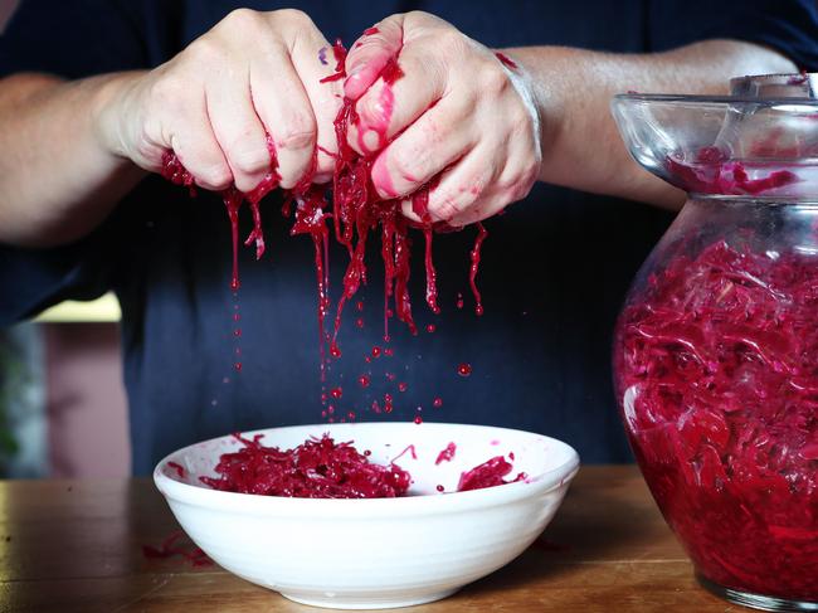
Q: Can you estimate how long the bowl rim is? Give it in centimetres. Number only.
A: 20.5
Q: What is the distance between the camera and the bowl rim? Give it in centimetres. Number only.
A: 78.6
